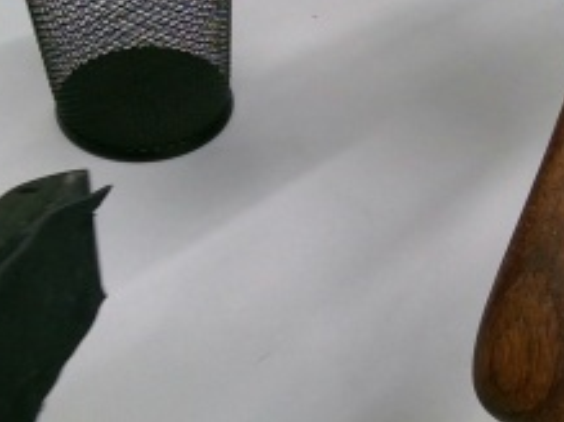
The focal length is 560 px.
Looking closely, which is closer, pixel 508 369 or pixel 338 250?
pixel 508 369

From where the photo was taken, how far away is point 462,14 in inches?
13.97

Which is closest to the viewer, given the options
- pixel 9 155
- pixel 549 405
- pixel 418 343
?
pixel 549 405

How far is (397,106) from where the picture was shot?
0.935 feet

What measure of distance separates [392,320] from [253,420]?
6.1 centimetres

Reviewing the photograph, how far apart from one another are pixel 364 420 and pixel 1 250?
0.450 feet

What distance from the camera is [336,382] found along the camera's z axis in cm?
18.5

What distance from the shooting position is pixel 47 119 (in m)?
0.263

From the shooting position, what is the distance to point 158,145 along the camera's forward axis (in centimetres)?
24.5

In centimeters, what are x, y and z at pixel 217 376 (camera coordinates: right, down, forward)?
(-2.1, 5.4, 18.3)

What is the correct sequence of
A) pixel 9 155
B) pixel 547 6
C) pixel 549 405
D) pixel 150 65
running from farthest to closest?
pixel 547 6 > pixel 9 155 > pixel 150 65 > pixel 549 405

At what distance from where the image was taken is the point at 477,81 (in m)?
0.306

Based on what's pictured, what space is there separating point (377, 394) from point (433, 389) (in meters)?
0.020

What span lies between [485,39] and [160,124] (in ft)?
0.696

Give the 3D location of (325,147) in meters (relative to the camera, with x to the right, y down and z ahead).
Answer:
(0.021, -0.029, 0.261)

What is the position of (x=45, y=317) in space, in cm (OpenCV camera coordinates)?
(-3.2, 1.5, 7.8)

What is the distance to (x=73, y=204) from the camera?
0.273 ft

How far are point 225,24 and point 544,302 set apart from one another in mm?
172

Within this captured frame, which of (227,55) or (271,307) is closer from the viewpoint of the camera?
(271,307)

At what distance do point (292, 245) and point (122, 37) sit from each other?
101mm

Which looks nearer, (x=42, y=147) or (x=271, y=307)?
(x=271, y=307)

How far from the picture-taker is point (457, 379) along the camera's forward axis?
0.616ft

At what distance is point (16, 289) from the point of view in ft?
0.233
